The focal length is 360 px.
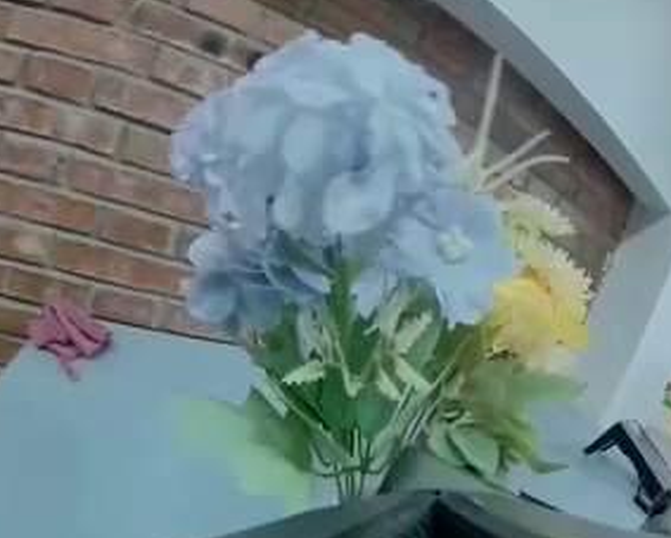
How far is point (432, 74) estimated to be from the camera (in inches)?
23.91

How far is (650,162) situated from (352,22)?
76.6cm

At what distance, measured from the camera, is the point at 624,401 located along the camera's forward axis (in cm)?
78.5

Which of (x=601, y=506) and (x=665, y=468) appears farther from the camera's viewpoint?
(x=665, y=468)

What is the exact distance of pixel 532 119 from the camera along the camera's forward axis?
2.253 feet

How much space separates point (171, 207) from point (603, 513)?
0.804 m

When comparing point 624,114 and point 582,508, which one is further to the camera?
point 624,114

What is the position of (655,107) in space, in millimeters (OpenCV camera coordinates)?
(748, -438, 628)

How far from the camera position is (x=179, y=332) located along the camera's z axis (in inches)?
22.98

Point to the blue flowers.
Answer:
(330, 193)

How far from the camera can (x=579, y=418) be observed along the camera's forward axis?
75.6 cm

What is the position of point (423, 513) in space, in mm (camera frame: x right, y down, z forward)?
(21, 67, 83)

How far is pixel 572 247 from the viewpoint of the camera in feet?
2.697

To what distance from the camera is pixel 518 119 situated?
2.227 feet

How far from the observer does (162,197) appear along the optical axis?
0.535 m

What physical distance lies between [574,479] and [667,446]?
894 millimetres

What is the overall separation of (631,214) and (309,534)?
1233 mm

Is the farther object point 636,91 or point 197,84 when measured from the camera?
point 636,91
